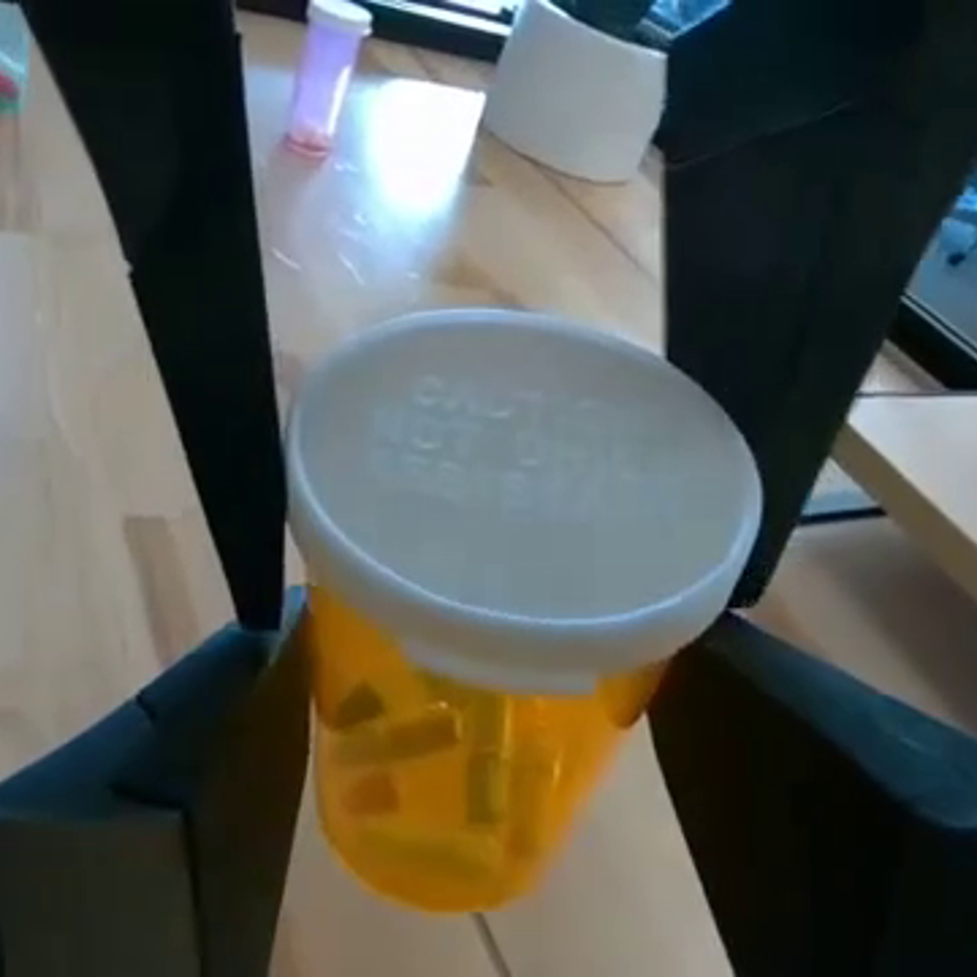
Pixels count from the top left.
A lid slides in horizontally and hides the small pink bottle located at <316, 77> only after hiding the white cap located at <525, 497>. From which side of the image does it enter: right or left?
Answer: right
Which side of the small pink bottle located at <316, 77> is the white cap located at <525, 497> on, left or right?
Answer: right
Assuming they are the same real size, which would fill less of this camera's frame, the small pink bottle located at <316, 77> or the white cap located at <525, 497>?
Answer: the small pink bottle
